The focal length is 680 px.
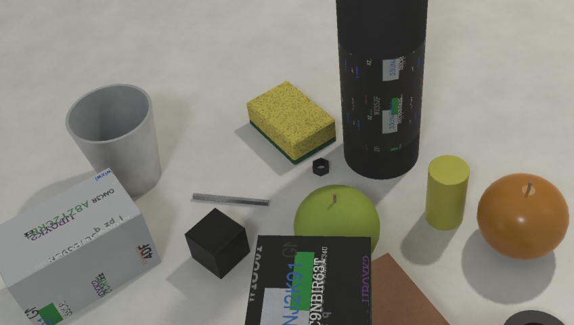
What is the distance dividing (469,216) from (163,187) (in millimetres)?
303

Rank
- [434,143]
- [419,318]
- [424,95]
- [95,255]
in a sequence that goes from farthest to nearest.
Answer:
[424,95] → [434,143] → [95,255] → [419,318]

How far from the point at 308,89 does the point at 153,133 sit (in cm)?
20.2

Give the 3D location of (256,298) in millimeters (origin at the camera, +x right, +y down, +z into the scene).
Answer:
(-16, 69, 349)

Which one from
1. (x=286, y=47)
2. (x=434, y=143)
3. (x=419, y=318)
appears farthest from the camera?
(x=286, y=47)

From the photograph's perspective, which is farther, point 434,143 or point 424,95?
point 424,95

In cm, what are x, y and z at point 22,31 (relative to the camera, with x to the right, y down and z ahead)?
(-35.5, -17.6, 91.5)

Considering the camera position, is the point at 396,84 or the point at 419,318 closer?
the point at 419,318

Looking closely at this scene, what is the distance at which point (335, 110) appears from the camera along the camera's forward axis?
0.750 metres

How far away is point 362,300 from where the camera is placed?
342mm

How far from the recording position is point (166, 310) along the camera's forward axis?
59.6 cm

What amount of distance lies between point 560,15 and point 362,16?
0.396m

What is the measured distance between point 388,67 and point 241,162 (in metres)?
0.207

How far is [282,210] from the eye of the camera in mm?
660

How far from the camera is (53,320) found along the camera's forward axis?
23.31 inches

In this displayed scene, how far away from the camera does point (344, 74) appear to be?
0.605 m

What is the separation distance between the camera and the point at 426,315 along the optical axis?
0.522 metres

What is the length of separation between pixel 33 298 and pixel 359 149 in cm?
31.9

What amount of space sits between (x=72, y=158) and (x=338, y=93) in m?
0.301

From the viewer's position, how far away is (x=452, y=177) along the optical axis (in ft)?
1.914

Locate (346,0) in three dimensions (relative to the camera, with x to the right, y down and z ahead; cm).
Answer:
(4.8, -13.1, 54.9)

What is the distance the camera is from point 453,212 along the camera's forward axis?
60.6 centimetres
